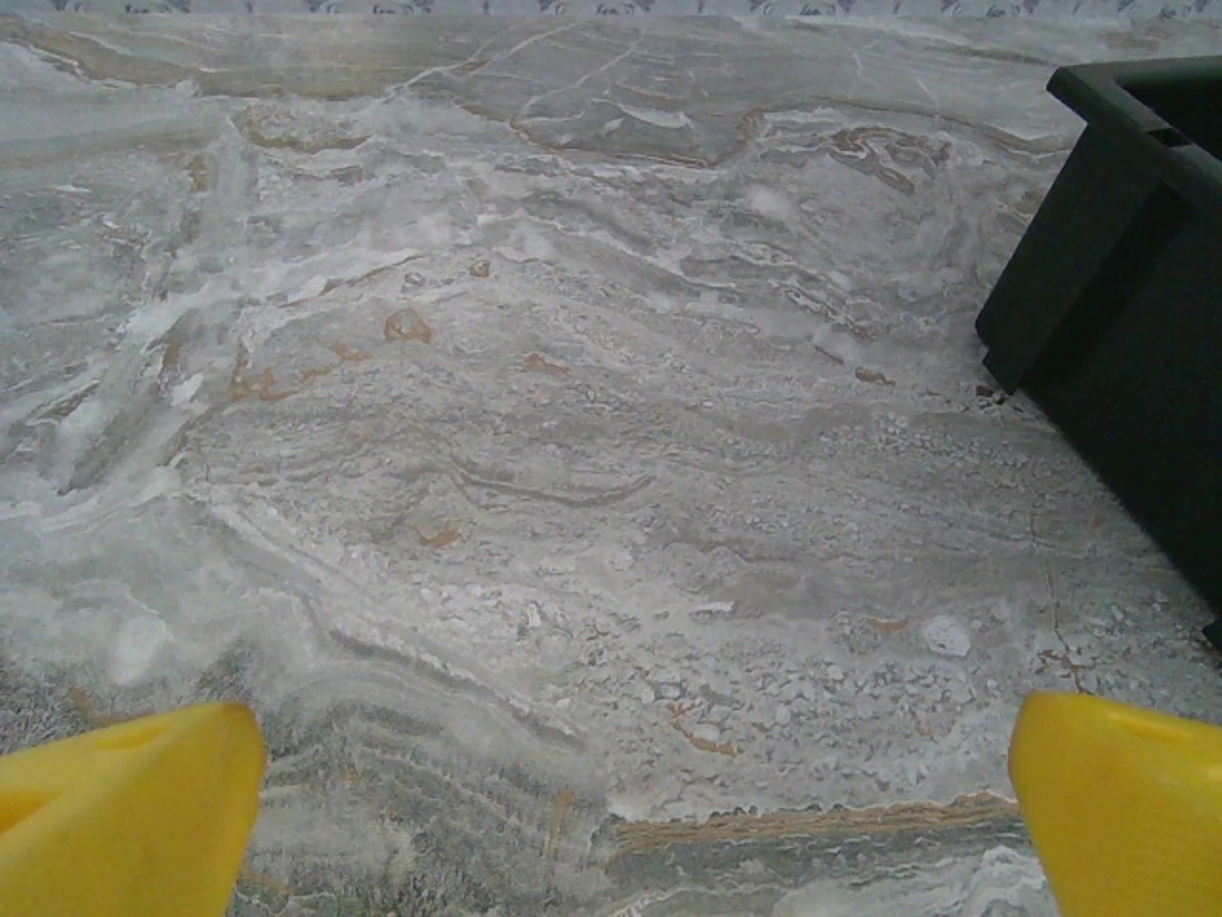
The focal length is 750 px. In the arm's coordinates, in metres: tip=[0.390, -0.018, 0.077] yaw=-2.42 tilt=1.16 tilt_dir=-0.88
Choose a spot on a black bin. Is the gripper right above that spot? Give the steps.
Black bin: at (1100, 316)
Spot straight below the gripper: (607, 859)
Offset right in the picture ≈ 0.123 m
Offset up in the picture ≈ 0.120 m
Picture right, in the arm's axes = (cos(yaw), sin(yaw)) = (cos(-2.42), sin(-2.42)) = (-0.751, -0.661)
Picture up, in the arm's axes = (-sin(yaw), cos(yaw)) = (0.661, -0.751)
Move = offset right · picture right + offset up · picture up = 0.123 · (-0.751, -0.661) + 0.120 · (0.661, -0.751) = (-0.013, -0.171) m
Target = tip + move = (0.390, -0.018) + (-0.013, -0.171) = (0.377, -0.189) m
Distance to move = √((-0.013)² + (-0.171)²) = 0.171 m
Lined up (within 0.02 m)? 0.171 ≥ 0.02, so no
